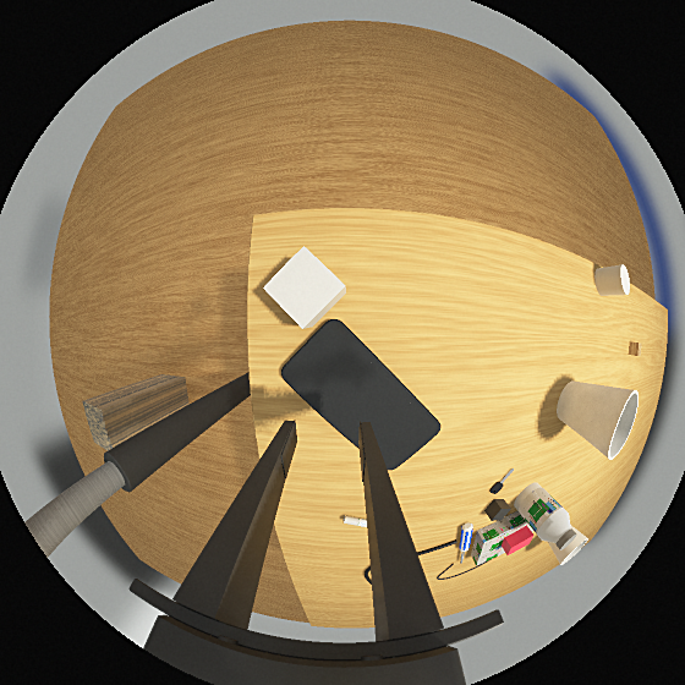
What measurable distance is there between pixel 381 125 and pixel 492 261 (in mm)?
1516

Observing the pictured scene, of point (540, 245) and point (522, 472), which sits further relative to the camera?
point (522, 472)

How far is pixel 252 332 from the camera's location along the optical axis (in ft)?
0.67

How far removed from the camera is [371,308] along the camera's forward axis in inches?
7.87

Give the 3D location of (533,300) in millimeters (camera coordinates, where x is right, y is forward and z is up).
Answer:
(218, 192, 48)

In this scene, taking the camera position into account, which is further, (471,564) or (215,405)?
(215,405)

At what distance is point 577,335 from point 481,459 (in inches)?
8.59

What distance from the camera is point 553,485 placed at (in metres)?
0.22

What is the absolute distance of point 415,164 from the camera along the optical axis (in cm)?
99.4

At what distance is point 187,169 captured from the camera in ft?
3.35

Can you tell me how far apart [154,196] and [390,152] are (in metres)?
1.71

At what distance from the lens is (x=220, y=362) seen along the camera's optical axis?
114.4cm

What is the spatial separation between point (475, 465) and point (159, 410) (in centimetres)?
134.6

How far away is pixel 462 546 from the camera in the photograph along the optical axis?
0.21 metres

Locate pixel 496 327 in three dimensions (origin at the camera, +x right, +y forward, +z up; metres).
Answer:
(0.158, 0.197, 0.016)

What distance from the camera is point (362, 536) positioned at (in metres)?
0.23

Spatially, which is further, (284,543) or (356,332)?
(284,543)
